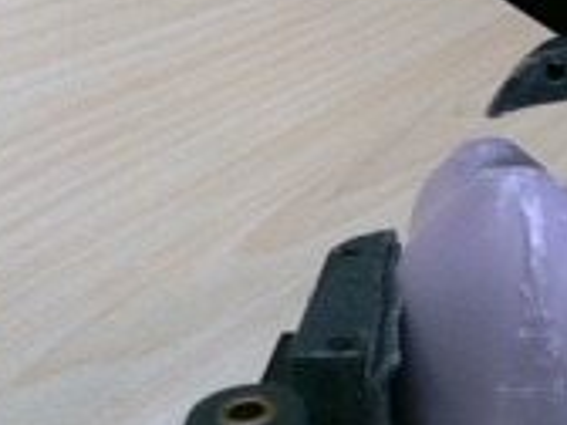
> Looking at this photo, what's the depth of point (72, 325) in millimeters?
approximately 257 millimeters
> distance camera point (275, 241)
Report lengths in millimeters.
approximately 293 millimeters
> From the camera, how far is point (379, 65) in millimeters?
approximately 389 millimeters
